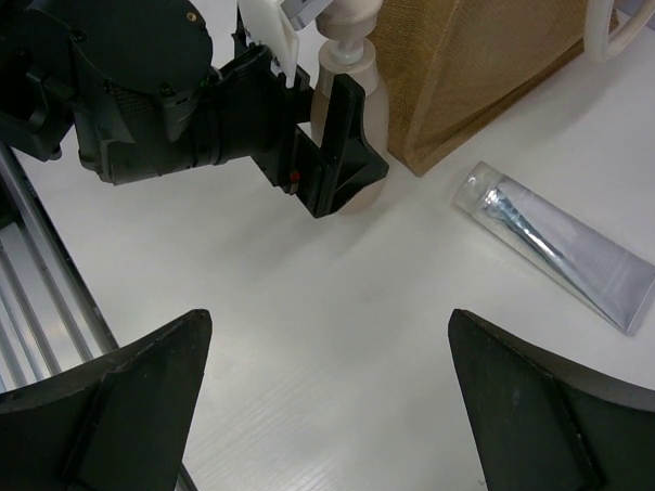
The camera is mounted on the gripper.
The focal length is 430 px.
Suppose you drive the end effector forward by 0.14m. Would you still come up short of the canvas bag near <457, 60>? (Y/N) Y
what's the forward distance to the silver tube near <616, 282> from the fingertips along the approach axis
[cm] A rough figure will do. The silver tube near <616, 282> is 15cm ahead.
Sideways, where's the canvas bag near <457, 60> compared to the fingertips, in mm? I'd say 103mm right.
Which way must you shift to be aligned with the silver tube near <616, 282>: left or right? Right for the silver tube near <616, 282>.
